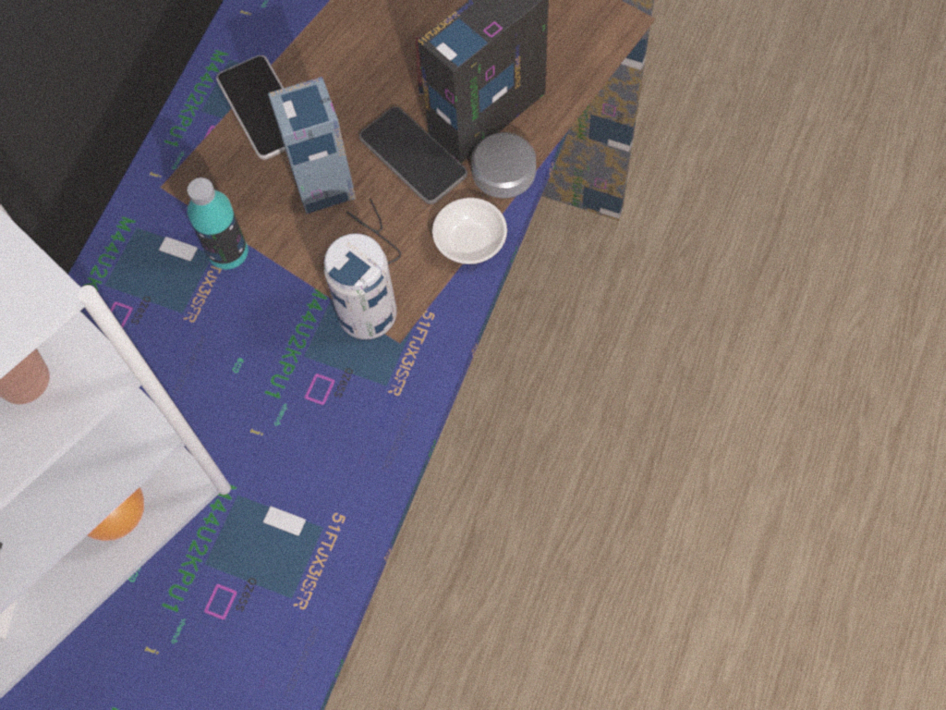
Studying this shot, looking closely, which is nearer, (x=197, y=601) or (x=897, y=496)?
(x=197, y=601)

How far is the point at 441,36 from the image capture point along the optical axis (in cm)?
155.3

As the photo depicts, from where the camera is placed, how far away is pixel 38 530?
1349mm

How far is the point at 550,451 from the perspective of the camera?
2.54m

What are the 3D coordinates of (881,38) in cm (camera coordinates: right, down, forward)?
(92.3, -71.4, 290.0)

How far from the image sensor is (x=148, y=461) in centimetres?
137.5

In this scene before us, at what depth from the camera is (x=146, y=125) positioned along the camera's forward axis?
2112 mm

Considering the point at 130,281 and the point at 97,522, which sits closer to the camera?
the point at 97,522

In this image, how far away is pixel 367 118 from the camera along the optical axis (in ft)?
5.77

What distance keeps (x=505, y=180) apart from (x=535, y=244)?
1053 millimetres

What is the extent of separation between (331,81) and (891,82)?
5.143 feet

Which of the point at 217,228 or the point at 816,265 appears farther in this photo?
the point at 816,265

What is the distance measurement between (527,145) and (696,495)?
3.405 ft

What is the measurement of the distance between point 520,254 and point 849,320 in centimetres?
69.0

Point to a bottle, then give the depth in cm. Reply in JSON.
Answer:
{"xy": [216, 225], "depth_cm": 157.2}

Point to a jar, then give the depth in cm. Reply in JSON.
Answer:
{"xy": [360, 286], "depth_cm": 149.3}

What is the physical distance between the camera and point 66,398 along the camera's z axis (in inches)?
47.87

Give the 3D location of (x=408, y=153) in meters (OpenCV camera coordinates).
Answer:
(-0.086, -0.271, 1.726)

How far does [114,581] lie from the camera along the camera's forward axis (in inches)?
59.22
